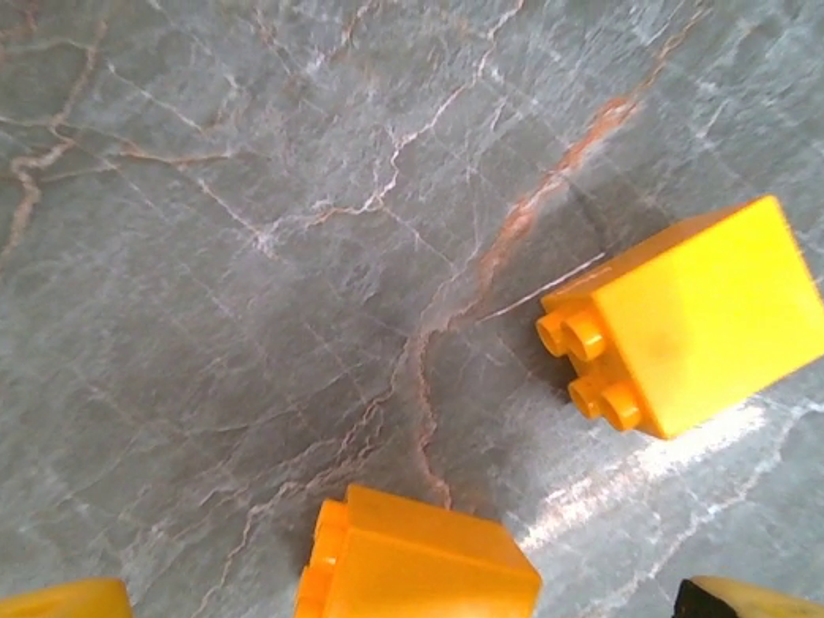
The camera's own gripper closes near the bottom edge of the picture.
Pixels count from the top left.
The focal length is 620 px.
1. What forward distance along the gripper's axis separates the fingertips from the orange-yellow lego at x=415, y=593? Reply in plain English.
17 mm.
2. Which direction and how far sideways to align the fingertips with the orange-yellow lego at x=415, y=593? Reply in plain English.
Looks like 4 mm to the right.
